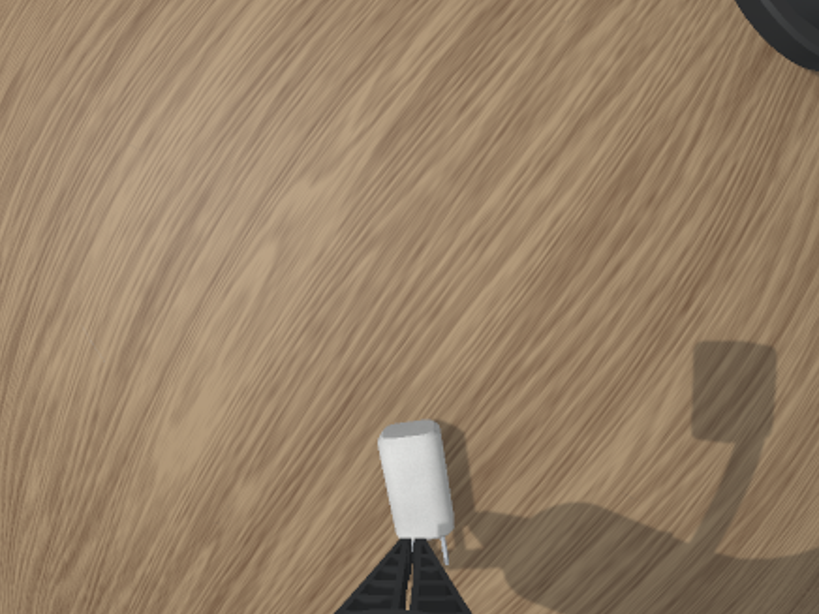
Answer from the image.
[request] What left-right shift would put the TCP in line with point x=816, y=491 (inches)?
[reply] right by 8.9
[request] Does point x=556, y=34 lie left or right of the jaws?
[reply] right
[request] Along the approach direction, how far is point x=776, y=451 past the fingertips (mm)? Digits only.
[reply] 42
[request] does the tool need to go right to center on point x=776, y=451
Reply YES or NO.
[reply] YES
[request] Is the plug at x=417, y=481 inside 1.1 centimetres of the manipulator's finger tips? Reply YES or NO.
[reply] NO
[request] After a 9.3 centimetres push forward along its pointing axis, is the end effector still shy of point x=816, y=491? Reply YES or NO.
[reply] NO
